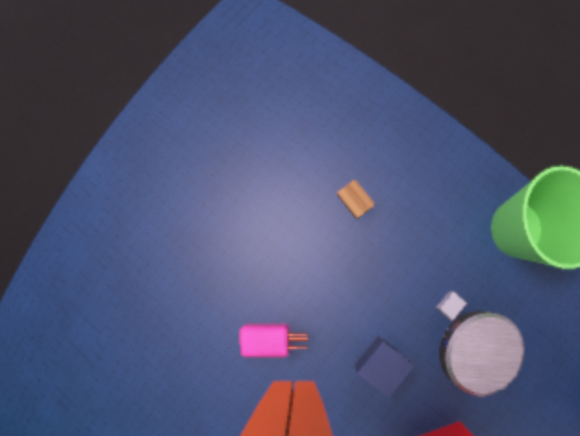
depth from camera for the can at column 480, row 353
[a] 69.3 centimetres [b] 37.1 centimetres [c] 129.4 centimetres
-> b
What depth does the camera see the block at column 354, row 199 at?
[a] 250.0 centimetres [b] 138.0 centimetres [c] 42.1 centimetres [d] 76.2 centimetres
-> c
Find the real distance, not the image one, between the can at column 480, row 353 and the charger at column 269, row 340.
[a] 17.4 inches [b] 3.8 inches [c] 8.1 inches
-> c
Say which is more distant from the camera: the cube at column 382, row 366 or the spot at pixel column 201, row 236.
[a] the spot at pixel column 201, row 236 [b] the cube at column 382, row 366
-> a
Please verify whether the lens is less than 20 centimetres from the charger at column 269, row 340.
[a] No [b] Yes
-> a
